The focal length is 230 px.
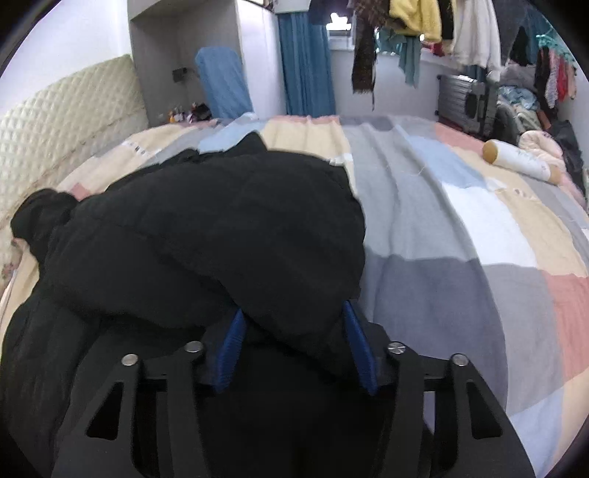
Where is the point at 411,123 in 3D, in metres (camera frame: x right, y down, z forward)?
(0.353, -0.359, 0.531)

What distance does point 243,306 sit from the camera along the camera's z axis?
0.362 feet

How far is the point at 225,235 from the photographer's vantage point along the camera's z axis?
0.121 metres

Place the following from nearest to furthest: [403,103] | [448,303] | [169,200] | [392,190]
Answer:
1. [169,200]
2. [448,303]
3. [392,190]
4. [403,103]

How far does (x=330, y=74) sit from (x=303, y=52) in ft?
0.969

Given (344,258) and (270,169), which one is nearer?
(344,258)

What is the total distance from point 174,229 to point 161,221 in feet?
0.049

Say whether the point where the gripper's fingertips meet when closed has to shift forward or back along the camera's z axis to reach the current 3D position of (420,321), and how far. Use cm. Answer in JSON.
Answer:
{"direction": "forward", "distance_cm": 3.7}

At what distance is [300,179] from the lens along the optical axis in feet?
0.483

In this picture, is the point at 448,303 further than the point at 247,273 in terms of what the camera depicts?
Yes

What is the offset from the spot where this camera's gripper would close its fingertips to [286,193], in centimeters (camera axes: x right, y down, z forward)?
(-0.5, -6.9, 1.0)

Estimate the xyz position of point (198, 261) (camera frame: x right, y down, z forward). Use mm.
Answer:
(-51, 9, 117)

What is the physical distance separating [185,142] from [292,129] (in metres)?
0.319

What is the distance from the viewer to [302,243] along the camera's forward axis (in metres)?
0.125

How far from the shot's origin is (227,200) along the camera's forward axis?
0.445 ft

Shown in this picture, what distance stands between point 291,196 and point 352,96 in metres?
2.021

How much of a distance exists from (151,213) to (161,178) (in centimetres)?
3.7

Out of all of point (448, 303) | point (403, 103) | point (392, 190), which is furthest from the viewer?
point (403, 103)

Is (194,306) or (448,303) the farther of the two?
(448,303)

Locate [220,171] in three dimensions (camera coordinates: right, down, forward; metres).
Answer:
(-0.052, -0.053, 0.152)

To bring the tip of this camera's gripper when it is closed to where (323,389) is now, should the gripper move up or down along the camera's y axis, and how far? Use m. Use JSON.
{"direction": "down", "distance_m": 0.051}

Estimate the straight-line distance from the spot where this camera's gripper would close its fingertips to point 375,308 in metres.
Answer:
0.098

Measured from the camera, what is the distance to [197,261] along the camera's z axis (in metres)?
0.117

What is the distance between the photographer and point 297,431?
99mm

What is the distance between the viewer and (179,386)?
5.1 centimetres

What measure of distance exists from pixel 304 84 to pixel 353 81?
2.514 feet

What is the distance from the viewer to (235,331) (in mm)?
92
